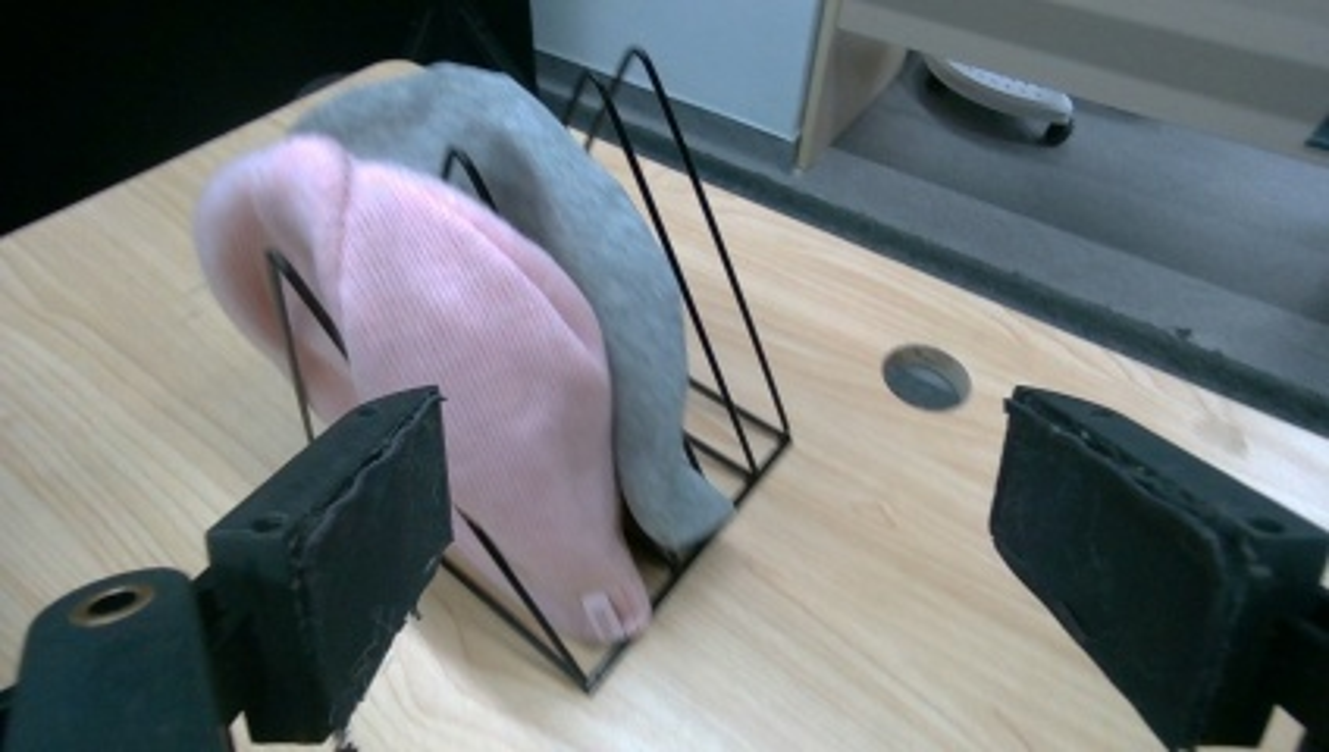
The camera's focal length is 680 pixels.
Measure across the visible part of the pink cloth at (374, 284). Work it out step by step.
True size ≈ 14.9 cm
Edge pixels: (237, 163), (615, 497)
Apparent size = √((615 − 237)² + (497 − 163)²) = 504 px
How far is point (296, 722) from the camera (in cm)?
6.6
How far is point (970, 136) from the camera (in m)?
1.643
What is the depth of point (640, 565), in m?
0.311
